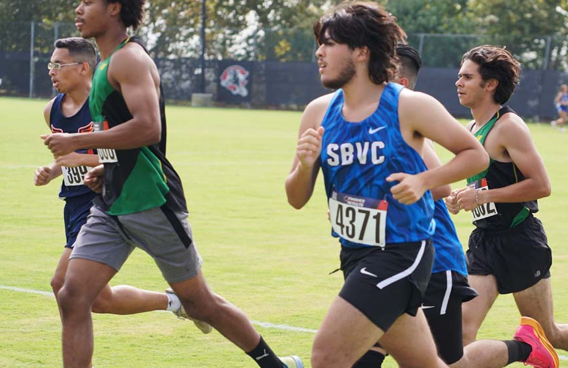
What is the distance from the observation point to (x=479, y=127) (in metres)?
5.95

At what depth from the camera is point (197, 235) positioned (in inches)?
494

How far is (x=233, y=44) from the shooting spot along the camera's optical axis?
5648 cm

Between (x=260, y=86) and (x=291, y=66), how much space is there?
2072 mm

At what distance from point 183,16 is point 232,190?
4978cm

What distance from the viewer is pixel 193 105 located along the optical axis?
54.3 metres

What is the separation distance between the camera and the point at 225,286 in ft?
31.4

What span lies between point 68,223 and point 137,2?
1.54 metres

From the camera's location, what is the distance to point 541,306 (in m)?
5.96

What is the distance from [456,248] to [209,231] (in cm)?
804

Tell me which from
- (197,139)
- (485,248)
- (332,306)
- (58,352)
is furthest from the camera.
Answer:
(197,139)

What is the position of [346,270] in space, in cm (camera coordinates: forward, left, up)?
(456, -26, -36)

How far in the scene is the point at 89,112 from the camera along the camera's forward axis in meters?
6.73

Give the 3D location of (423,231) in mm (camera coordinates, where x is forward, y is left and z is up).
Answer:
(4513, -584, -197)

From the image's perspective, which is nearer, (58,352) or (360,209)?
(360,209)

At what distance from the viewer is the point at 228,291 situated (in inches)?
368

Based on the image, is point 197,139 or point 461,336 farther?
point 197,139

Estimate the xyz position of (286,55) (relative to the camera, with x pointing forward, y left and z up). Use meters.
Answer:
(55.27, -0.12, 6.55)

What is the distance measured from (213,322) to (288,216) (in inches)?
356

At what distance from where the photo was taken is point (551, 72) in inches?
1943

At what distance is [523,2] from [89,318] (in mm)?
54147

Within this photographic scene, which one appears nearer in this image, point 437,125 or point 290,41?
point 437,125

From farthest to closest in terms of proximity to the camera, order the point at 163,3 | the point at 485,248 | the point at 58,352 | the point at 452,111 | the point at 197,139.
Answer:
the point at 163,3
the point at 452,111
the point at 197,139
the point at 58,352
the point at 485,248
